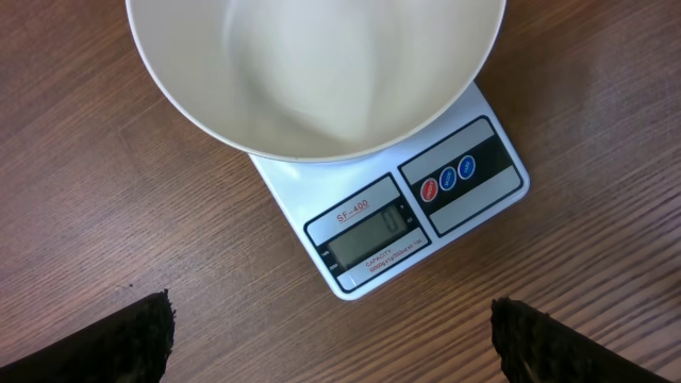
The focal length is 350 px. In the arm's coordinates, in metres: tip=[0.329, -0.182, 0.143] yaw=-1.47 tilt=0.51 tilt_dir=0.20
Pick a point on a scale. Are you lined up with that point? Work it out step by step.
Scale: at (377, 207)
Spot straight below the gripper: (350, 253)
Offset right in the image ≈ 0.018 m
Offset up in the image ≈ 0.030 m
Image right, in the arm's axes = (cos(yaw), sin(yaw)) = (cos(-1.47), sin(-1.47)) = (0.101, -0.995)
Image up, in the arm's axes = (-sin(yaw), cos(yaw)) = (0.995, 0.101)
Move = offset right · image right + offset up · image up = 0.018 · (0.101, -0.995) + 0.030 · (0.995, 0.101) = (0.032, -0.015) m
Goal = tip + move = (0.329, -0.182) + (0.032, -0.015) = (0.361, -0.197) m
Distance to move = √(0.032² + (-0.015)²) = 0.035 m
Lined up (within 0.02 m)? 0.035 ≥ 0.02, so no
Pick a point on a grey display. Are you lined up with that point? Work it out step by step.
Grey display: at (384, 227)
Spot straight below the gripper: (350, 253)
Offset right in the image ≈ 0.023 m
Offset up in the image ≈ 0.017 m
Image right, in the arm's axes = (cos(yaw), sin(yaw)) = (cos(-1.47), sin(-1.47)) = (0.101, -0.995)
Image up, in the arm's axes = (-sin(yaw), cos(yaw)) = (0.995, 0.101)
Move = offset right · image right + offset up · image up = 0.023 · (0.101, -0.995) + 0.017 · (0.995, 0.101) = (0.019, -0.021) m
Goal = tip + move = (0.329, -0.182) + (0.019, -0.021) = (0.348, -0.203) m
Distance to move = √(0.019² + (-0.021)²) = 0.028 m
Lined up (within 0.02 m)? 0.028 ≥ 0.02, so no
